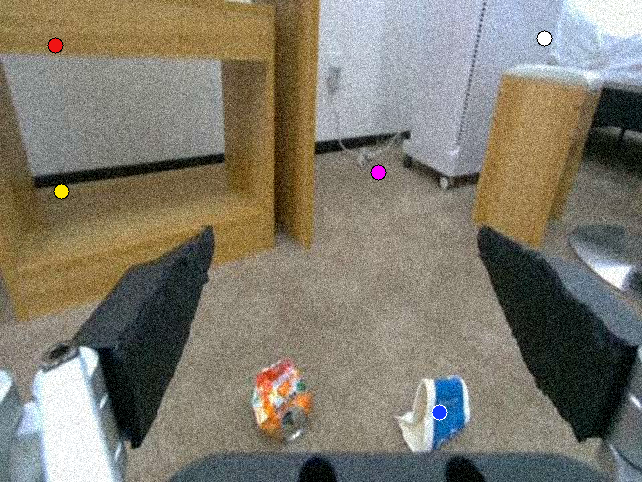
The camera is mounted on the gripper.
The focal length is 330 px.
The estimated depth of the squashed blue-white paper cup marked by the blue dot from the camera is 51.1 centimetres.
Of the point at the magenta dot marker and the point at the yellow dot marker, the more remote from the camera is the point at the magenta dot marker.
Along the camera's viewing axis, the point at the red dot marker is 58.4 centimetres out.
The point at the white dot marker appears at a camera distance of 139.5 centimetres.
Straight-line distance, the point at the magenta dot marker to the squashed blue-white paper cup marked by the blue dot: 114.8 centimetres.
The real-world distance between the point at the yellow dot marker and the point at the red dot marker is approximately 46.4 centimetres.
